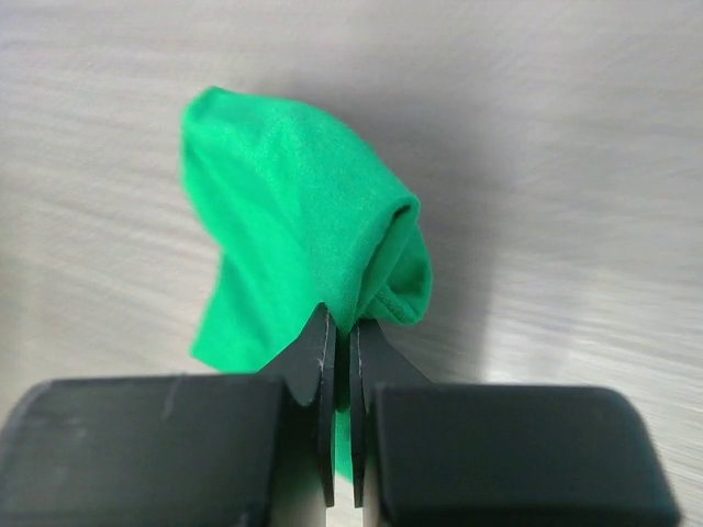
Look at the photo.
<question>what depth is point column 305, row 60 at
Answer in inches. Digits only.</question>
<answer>11.0</answer>
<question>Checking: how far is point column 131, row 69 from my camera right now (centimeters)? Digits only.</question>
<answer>33.3</answer>
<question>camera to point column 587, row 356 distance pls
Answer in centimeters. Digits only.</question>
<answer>23.5</answer>
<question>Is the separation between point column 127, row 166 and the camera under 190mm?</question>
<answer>no</answer>
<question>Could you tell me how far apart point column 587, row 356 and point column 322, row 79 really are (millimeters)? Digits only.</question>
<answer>229</answer>
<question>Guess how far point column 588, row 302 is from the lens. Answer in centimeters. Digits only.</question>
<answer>23.2</answer>
